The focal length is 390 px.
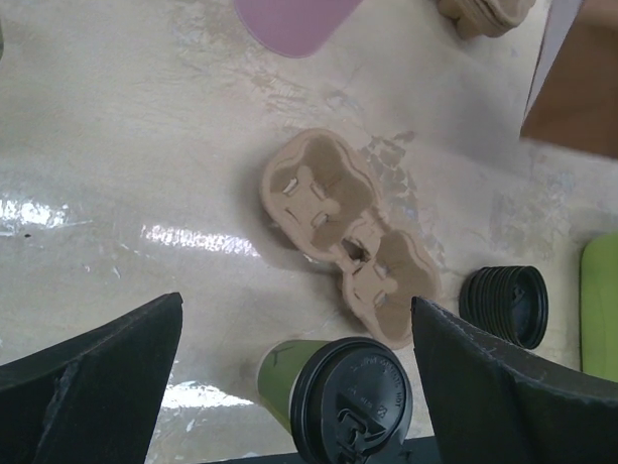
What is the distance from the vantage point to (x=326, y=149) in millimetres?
359

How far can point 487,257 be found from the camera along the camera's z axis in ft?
1.62

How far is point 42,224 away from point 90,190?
1.56 inches

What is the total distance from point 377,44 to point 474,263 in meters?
0.28

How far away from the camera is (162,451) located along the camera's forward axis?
296 mm

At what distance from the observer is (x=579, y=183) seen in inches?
24.40

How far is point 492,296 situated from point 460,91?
26.9 cm

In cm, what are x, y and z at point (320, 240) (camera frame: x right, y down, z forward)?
(1.0, 0.8, 36.4)

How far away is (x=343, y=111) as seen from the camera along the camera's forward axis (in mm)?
417

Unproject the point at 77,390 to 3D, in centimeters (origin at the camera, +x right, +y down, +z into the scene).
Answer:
(-4.9, 3.3, 8.2)

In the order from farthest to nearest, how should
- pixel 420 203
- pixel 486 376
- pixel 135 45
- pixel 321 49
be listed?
pixel 420 203 → pixel 321 49 → pixel 135 45 → pixel 486 376

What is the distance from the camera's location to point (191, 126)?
33.8 cm

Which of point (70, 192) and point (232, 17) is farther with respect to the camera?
point (232, 17)

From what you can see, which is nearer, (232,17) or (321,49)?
(232,17)

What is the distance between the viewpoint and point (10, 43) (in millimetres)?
285

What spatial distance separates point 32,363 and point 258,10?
35.1 cm

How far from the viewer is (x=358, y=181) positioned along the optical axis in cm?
36.3

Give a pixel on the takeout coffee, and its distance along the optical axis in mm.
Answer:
(341, 401), 238 mm
